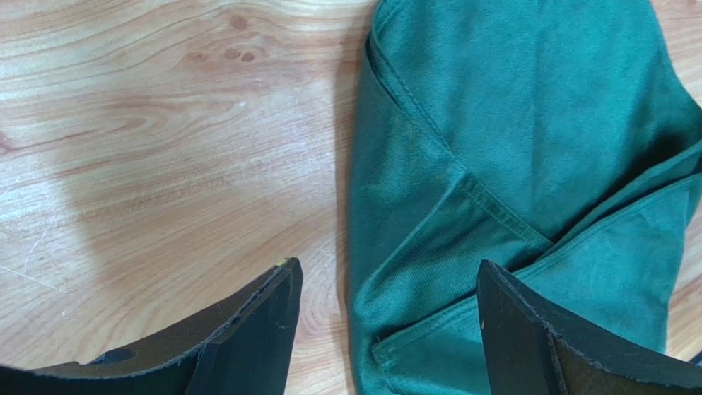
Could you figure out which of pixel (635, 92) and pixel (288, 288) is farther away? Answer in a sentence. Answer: Pixel (635, 92) is the more distant one.
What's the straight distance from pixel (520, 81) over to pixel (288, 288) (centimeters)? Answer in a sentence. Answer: I get 15 centimetres.
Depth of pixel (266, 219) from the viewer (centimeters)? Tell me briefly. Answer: Roughly 17 centimetres.
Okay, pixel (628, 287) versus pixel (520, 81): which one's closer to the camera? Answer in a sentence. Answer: That would be pixel (520, 81).
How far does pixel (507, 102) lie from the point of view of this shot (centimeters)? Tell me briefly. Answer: Estimated at 21 centimetres.
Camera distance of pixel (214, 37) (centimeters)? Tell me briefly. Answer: Approximately 16 centimetres.
